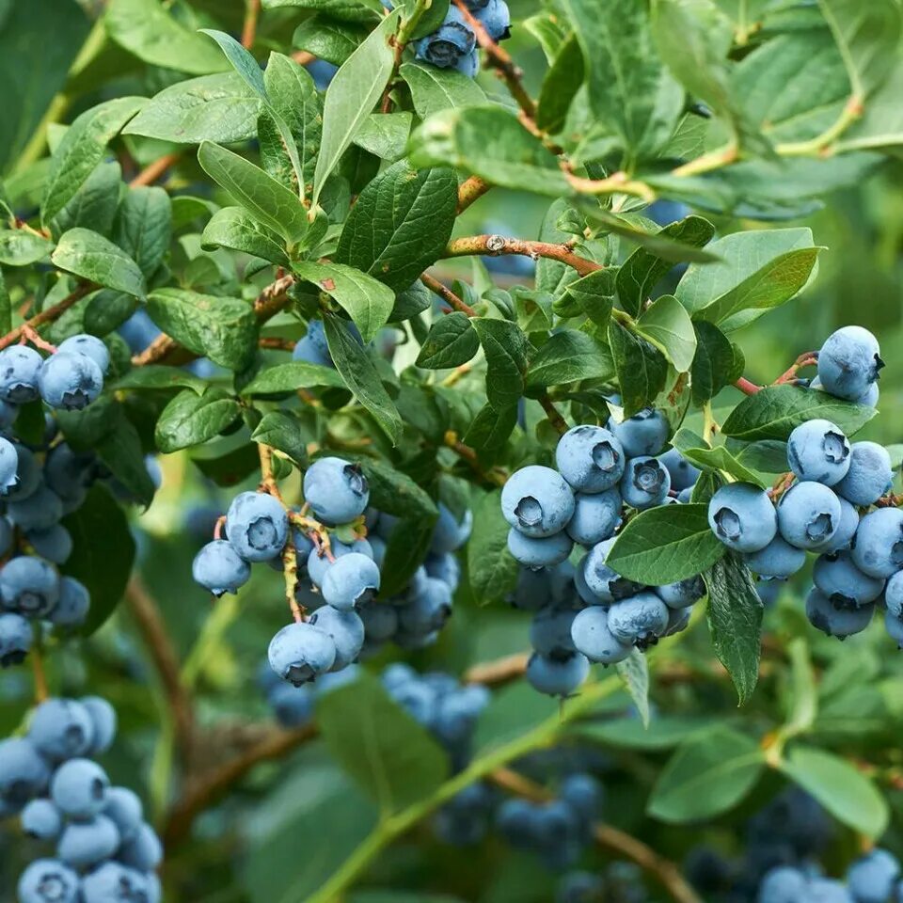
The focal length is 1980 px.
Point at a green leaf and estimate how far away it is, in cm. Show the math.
Location: (353, 98)
Edge pixels: (313, 203), (396, 9)
Apparent size = sqrt((396 - 313)^2 + (203 - 9)^2) = 211 px
Real size: about 4.6 cm
Depth = focal length * real size / apparent size = 1980 * 4.6 / 211 = 43.2 cm
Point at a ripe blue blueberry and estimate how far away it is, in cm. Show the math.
Location: (537, 501)
Edge pixels: (508, 479), (565, 524)
Apparent size = sqrt((565 - 508)^2 + (524 - 479)^2) = 73 px
Real size: about 1.6 cm
Depth = focal length * real size / apparent size = 1980 * 1.6 / 73 = 43.4 cm
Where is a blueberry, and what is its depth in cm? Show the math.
Location: (849, 362)
Edge pixels: (839, 397), (860, 326)
Apparent size = sqrt((860 - 839)^2 + (397 - 326)^2) = 74 px
Real size: about 1.6 cm
Depth = focal length * real size / apparent size = 1980 * 1.6 / 74 = 42.8 cm
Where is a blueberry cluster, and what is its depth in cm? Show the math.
Location: (592, 524)
Edge pixels: (566, 693), (614, 422)
Apparent size = sqrt((614 - 566)^2 + (693 - 422)^2) = 275 px
Real size: about 6.0 cm
Depth = focal length * real size / apparent size = 1980 * 6.0 / 275 = 43.2 cm
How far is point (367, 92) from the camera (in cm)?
42.9
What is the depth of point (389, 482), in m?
0.456
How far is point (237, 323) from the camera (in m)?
0.454
